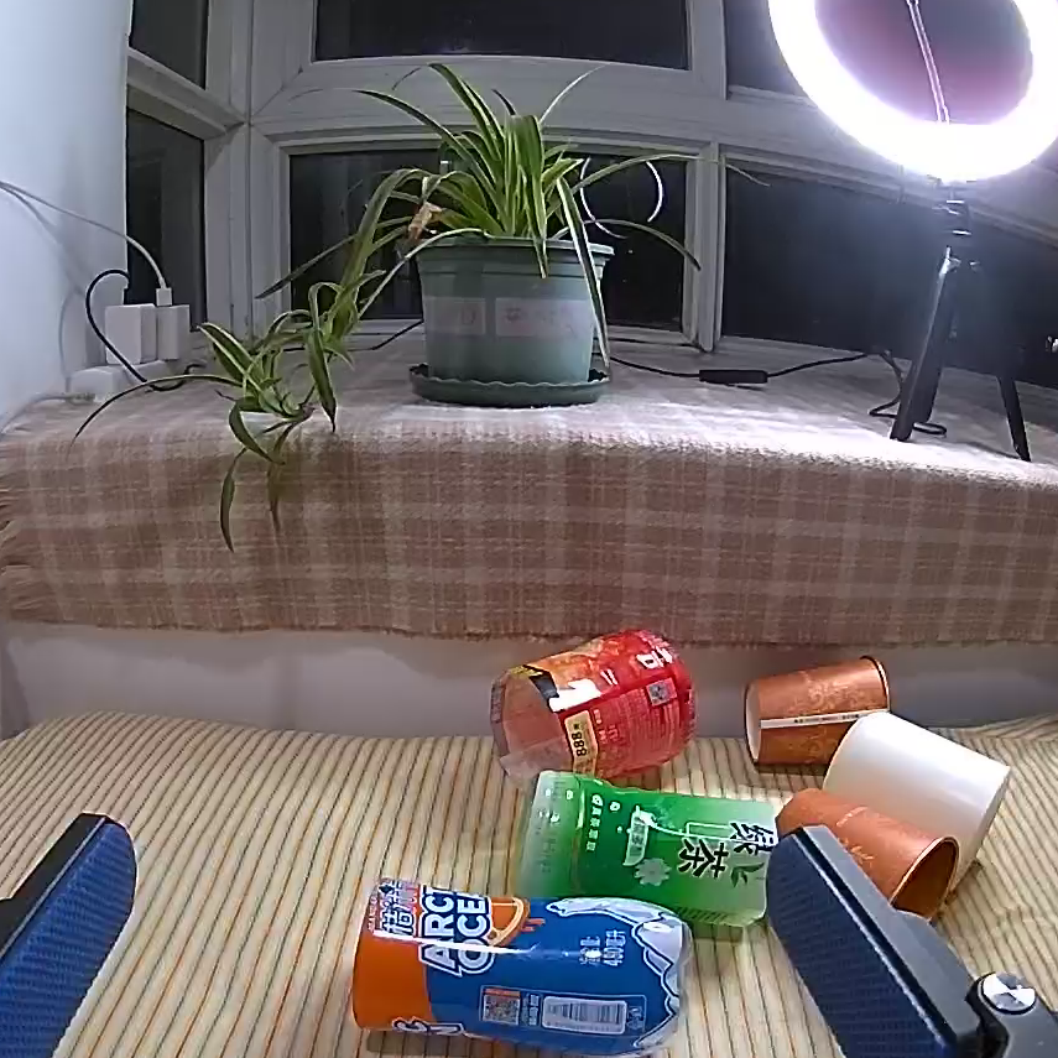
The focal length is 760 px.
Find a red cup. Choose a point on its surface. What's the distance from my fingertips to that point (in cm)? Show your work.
Where the fingertips would meet: pixel (442, 808), depth ≈ 13.1 cm
Red cup: pixel (598, 708), depth ≈ 39.7 cm
Forward = object depth - fingertip depth = 39.7 - 13.1 = 26.6 cm
Right of the fingertips ≈ 8.2 cm
Down from the fingertips ≈ 1.7 cm
Total distance = √(forward² + right² + down²) = √(26.6² + 8.2² + 1.7²) = 27.9 cm
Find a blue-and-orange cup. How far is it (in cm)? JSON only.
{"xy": [524, 986], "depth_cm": 25.2}
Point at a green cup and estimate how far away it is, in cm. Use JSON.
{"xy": [647, 850], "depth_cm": 31.8}
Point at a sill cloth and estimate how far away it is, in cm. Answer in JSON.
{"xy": [567, 522], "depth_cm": 45.3}
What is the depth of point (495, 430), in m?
0.441
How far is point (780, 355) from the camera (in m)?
1.079
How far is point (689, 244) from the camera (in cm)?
106.2
